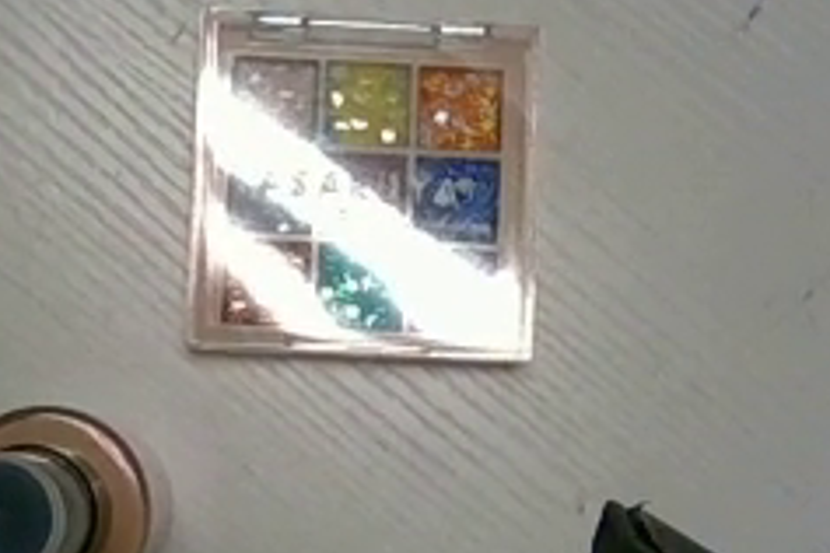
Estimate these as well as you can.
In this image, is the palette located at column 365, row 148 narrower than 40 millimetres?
No.
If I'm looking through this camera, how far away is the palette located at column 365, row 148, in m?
0.288 metres.
